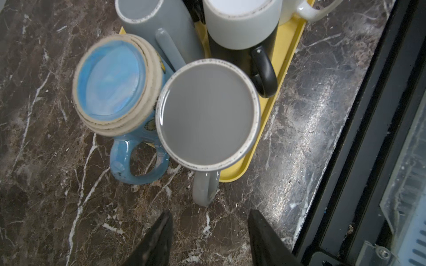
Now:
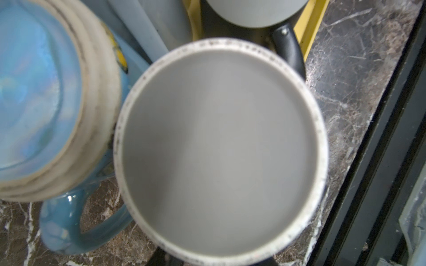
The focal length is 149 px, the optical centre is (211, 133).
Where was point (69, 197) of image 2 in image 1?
[127, 142]
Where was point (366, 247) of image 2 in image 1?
[351, 230]
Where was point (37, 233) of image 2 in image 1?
[85, 199]
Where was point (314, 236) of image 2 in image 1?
[302, 216]
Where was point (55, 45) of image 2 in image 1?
[135, 60]
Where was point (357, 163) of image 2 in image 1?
[337, 153]
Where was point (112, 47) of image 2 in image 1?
[159, 61]
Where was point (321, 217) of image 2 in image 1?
[308, 199]
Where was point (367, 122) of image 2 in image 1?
[344, 118]
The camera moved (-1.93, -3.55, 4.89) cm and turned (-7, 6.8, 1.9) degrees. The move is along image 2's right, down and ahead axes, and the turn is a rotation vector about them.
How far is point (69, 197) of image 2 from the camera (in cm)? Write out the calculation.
In image 1: (127, 142)
Lens distortion: small
Without the rotation = (127, 142) rotated by (7, -6.8, -1.9) degrees = (102, 127)
Parallax in y = 127 - 197 = -70 px
Pixels from centre = 127 - 133 = -6 px
Depth = (focal length * move down - pixels from centre * move ahead) / parallax = (149 * (-3.55) - (-6) * 4.89) / (-70) = (-528.95 - (-29.34)) / (-70) = -499.61 / (-70) = 7.1 cm
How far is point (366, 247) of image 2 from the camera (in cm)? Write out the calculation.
In image 1: (351, 230)
Lens distortion: small, but non-square pixels can throw off triangulation
Depth ≈ 16.2 cm
